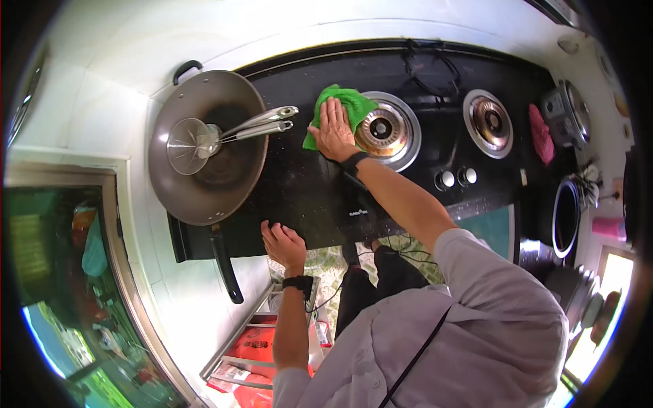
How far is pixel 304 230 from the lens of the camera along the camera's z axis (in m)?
0.554

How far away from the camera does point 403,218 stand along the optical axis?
0.345 meters

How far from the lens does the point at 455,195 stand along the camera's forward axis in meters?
0.504

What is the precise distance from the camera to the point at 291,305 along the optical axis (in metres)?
0.426

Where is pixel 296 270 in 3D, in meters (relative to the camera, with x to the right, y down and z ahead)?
(-0.064, 0.181, 0.506)

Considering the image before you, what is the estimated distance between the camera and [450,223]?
0.288m

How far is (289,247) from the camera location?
1.690 ft

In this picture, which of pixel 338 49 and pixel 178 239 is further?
pixel 178 239

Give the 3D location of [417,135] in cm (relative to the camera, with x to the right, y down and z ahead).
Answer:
(25.5, -17.0, 50.1)

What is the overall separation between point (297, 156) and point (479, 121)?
560 millimetres

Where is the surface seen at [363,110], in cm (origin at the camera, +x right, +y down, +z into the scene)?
(10.4, -22.3, 48.3)

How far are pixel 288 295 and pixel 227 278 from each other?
0.146m

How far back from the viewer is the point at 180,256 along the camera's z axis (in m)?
0.562

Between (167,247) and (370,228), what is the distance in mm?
629

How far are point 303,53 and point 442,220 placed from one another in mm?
580

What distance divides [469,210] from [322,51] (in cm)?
64.8

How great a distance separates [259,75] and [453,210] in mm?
710

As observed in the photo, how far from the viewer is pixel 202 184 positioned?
489 millimetres

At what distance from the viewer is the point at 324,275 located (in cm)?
133.4
